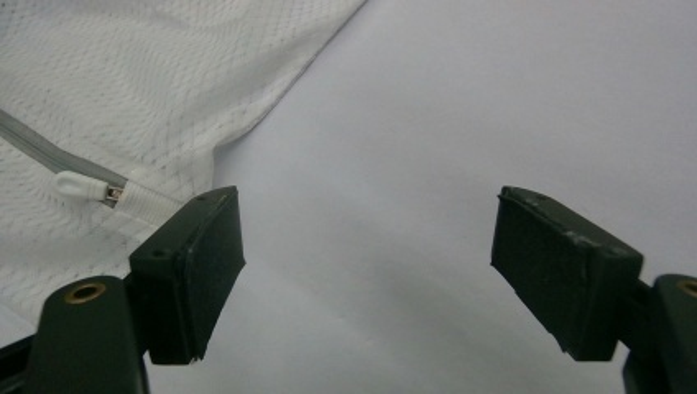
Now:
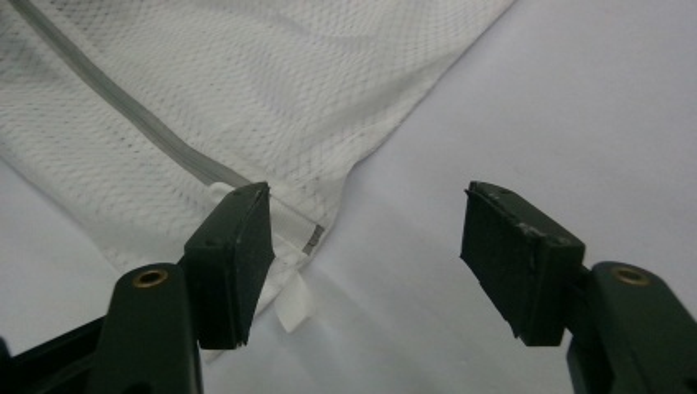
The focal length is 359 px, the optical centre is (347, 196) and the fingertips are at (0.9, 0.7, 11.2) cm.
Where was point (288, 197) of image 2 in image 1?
[146, 180]
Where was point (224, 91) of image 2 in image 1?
[99, 90]
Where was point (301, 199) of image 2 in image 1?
[161, 180]
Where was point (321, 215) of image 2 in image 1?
[189, 194]
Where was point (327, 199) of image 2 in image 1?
[195, 178]
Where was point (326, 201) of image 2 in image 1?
[193, 180]
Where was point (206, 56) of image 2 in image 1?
[82, 60]
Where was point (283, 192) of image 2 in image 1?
[141, 175]
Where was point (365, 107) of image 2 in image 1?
[236, 86]
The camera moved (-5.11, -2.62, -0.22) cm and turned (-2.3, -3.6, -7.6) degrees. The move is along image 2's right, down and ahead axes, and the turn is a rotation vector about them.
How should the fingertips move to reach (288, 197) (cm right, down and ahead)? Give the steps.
Same point in image 1: (146, 180)
Lens distortion: small
With the camera's turn undone = (146, 180) rotated by (2.3, 3.6, 7.6) degrees = (179, 142)
Shift in x = 179 - 288 = -109 px
Pixels from centre = 179 - 347 = -168 px
Depth = (focal length * move right - pixels from centre * move ahead) / shift = (359 * (-5.11) - (-168) * (-0.22)) / (-109) = (-1834.49 - 36.96) / (-109) = -1871.45 / (-109) = 17.2 cm
Right of the camera = (x - centre x) * depth / focal length = (288 - 347) * 17.2 / 359 = -2.8 cm
Down from the camera = (y - centre y) * depth / focal length = (197 - 196) * 17.2 / 359 = 0.0 cm
From the fingertips = (right, down, depth) - fingertips = (-2.8, 0.0, 17.2) - (0.9, 0.7, 11.2) = (-3.7, -0.7, 6.0) cm
If I closed now, would that point be between the fingertips? no
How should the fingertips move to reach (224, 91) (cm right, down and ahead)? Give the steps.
Same point in image 1: (99, 90)
Lens distortion: small
With the camera's turn undone = (99, 90) rotated by (2.3, 3.6, 7.6) degrees = (144, 49)
Shift in x = 144 - 224 = -80 px
Pixels from centre = 144 - 347 = -203 px
Depth = (focal length * move right - pixels from centre * move ahead) / shift = (359 * (-5.11) - (-203) * (-0.22)) / (-80) = (-1834.49 - 44.66) / (-80) = -1879.15 / (-80) = 23.5 cm
Right of the camera = (x - centre x) * depth / focal length = (224 - 347) * 23.5 / 359 = -8.1 cm
Down from the camera = (y - centre y) * depth / focal length = (91 - 196) * 23.5 / 359 = -6.9 cm
From the fingertips = (right, down, depth) - fingertips = (-8.1, -6.9, 23.5) - (0.9, 0.7, 11.2) = (-9.0, -7.6, 12.3) cm
If I closed now, would that point be between the fingertips? no
